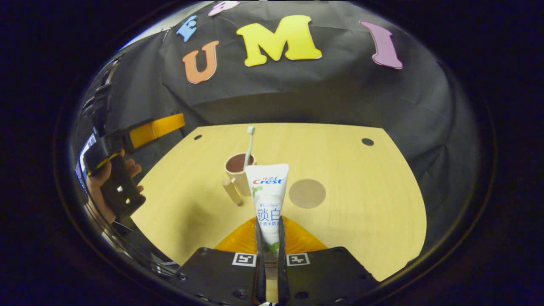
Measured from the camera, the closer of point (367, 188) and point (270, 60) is point (367, 188).
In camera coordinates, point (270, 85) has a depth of 60.5 cm.
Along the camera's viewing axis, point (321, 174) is 35.8 cm out.
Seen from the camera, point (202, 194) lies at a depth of 35.1 cm.
